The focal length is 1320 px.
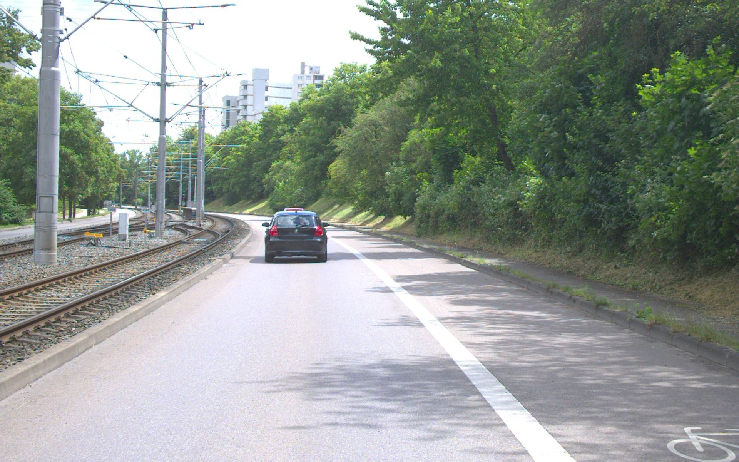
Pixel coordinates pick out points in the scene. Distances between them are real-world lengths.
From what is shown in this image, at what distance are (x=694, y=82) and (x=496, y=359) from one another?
7816mm

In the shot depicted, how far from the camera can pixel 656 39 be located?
25.2 m

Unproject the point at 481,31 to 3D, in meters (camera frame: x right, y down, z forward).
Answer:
(3.63, -6.12, 41.80)

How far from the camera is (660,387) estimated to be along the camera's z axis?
11.5m

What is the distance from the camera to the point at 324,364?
12.9 m

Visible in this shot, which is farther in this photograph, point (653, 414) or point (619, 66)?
point (619, 66)

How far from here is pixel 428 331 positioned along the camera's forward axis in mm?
16371

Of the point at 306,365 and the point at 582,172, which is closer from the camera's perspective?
the point at 306,365

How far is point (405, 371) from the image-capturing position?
40.5 feet

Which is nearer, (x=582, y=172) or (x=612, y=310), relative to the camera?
(x=612, y=310)

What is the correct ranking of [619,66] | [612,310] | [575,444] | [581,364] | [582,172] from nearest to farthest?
[575,444], [581,364], [612,310], [619,66], [582,172]

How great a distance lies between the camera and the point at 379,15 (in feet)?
139

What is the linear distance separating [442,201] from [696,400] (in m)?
44.6

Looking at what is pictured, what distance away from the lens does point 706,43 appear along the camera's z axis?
71.1ft

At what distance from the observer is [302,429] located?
9127 millimetres

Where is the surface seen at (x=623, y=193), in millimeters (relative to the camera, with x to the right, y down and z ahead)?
(5017, -640, 25773)

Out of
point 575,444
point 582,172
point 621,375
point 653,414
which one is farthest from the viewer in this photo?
point 582,172

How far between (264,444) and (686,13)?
53.9 feet

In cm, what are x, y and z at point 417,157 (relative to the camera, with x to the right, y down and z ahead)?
(262, -358, 6879)

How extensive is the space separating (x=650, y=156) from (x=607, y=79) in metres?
4.07

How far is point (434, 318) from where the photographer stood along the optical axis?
18263 millimetres

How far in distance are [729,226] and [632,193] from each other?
5.97m

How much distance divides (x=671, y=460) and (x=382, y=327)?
878 centimetres
